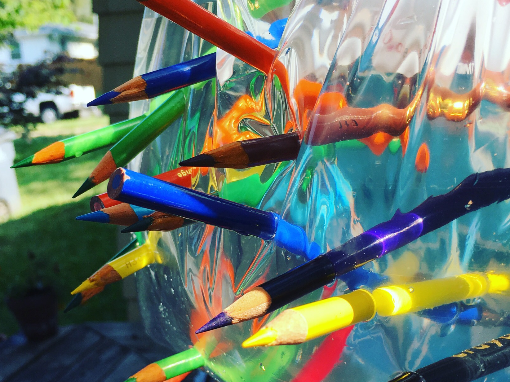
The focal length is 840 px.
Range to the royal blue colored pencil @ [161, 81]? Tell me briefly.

Roughly 9.7 inches.

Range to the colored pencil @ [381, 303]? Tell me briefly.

Roughly 7.9 inches.

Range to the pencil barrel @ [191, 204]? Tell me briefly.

Roughly 7.9 inches.

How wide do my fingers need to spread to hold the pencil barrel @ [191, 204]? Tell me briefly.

roughly 0.3 inches

